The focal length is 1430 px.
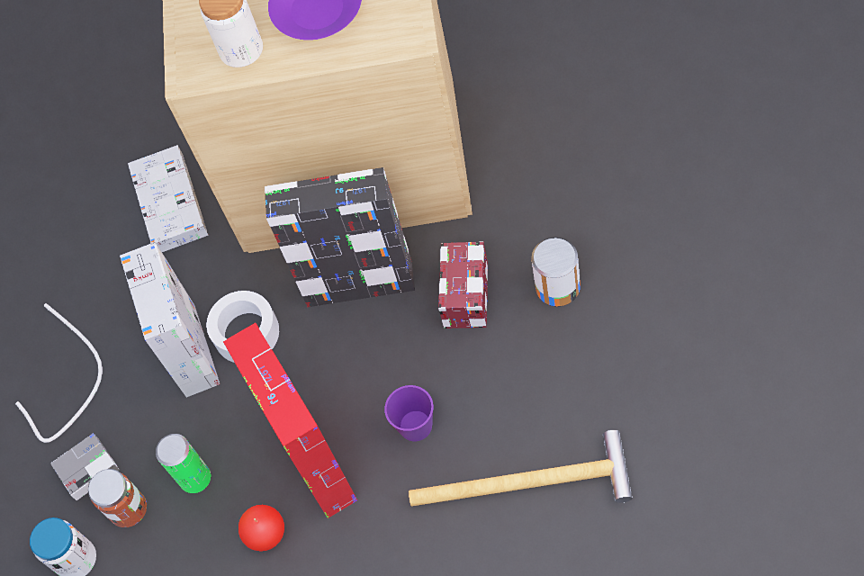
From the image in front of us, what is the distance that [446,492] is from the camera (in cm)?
221.2

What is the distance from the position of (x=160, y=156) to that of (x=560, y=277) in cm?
78.3

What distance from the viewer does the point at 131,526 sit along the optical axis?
2.275 metres

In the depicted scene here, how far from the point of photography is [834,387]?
2.234 metres

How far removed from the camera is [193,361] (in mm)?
2282

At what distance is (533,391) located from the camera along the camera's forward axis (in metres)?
2.298

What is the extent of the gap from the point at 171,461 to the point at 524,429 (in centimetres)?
55.4

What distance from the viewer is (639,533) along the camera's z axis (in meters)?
2.168

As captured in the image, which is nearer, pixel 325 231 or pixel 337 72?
pixel 337 72

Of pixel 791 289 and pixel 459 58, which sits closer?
pixel 791 289

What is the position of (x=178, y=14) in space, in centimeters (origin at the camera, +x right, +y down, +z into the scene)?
(-38.2, -41.2, 215.2)

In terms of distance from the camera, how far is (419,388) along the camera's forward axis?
7.362 ft

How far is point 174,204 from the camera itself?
2512 mm

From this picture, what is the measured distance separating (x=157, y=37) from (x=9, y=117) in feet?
1.043

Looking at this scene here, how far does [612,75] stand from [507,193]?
303 millimetres

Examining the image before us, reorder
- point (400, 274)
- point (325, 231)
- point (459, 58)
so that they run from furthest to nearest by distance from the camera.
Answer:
point (459, 58), point (400, 274), point (325, 231)

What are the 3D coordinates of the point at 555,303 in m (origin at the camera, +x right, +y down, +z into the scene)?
(0.204, 0.026, 2.349)
